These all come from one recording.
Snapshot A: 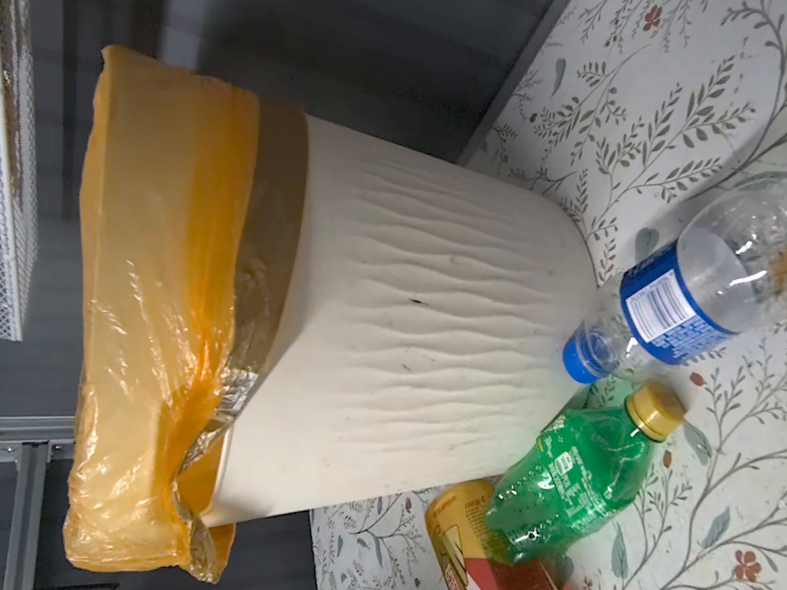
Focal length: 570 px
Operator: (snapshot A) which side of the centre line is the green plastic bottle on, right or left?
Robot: right
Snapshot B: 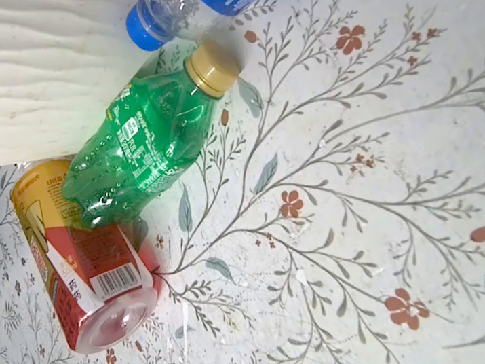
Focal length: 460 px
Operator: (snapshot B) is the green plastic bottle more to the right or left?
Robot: left
